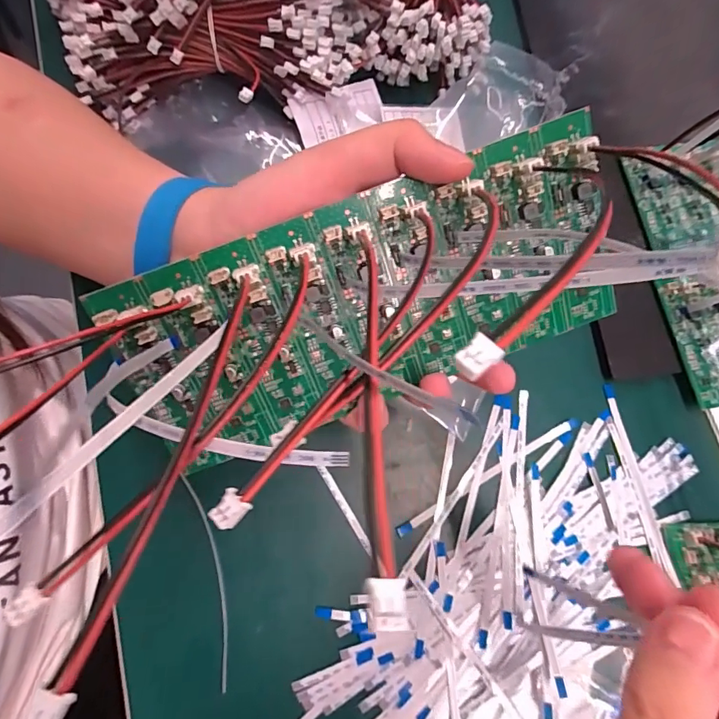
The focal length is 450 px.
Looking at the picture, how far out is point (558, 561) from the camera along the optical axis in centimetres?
24.6

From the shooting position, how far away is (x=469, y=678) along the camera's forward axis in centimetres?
23.5

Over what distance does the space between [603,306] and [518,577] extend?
147 millimetres

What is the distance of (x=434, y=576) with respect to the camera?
24.5 cm

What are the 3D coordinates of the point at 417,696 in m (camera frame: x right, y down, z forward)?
(0.029, 0.168, 0.233)

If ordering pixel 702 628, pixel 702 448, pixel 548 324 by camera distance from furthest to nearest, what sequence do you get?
pixel 702 448 → pixel 548 324 → pixel 702 628

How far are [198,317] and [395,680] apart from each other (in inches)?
8.06

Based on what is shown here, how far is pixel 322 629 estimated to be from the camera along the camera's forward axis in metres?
0.239

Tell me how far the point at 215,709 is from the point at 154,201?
0.792 feet

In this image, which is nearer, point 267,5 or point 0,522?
point 0,522

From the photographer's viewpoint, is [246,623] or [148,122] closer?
[246,623]

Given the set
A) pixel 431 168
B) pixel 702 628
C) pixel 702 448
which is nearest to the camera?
pixel 702 628

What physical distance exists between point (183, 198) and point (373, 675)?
0.798 ft

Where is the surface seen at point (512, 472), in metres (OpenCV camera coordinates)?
(0.087, 0.064, 0.262)

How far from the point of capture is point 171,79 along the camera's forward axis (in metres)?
0.270

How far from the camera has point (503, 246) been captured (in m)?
0.178

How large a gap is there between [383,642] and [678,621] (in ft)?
0.518

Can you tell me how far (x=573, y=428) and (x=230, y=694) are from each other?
0.752ft

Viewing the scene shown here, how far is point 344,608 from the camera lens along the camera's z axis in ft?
0.789

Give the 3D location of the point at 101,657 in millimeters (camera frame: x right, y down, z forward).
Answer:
(-212, 245, 379)

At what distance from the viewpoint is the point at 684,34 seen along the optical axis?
347 millimetres

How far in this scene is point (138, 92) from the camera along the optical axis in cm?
26.3

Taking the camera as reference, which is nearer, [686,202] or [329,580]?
[329,580]
